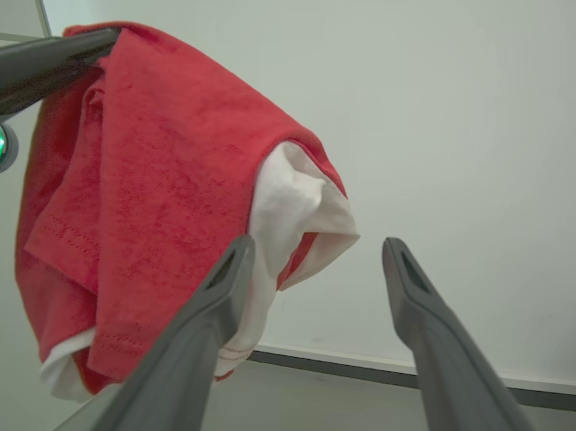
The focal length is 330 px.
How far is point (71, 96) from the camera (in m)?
0.17
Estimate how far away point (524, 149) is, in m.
0.53
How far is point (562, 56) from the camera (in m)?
0.47
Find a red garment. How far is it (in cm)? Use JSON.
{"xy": [155, 137], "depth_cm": 15.3}
